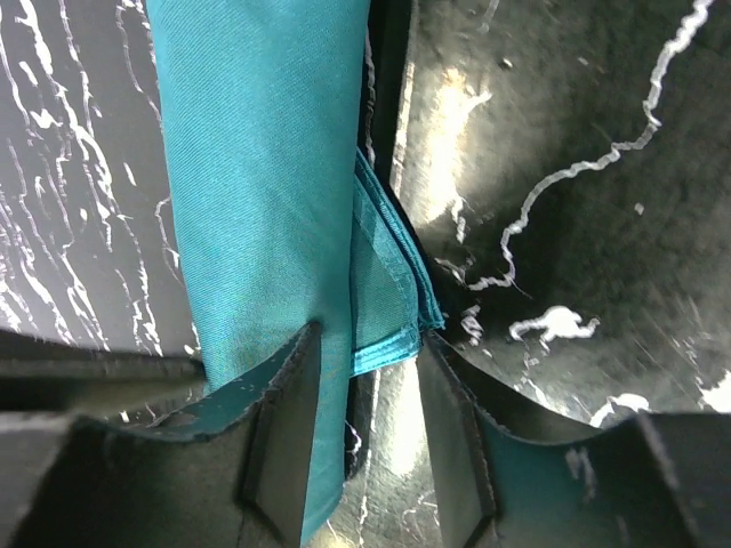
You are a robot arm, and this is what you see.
> How far does point (310, 50) lie from the point of view of this shot? A rough figure will do.
11 cm
> How far is point (101, 16) away from point (452, 482)? A rough figure will do.
19 cm
> For this image, is the camera closer to point (101, 16) or not, when compared with point (704, 386)?
no
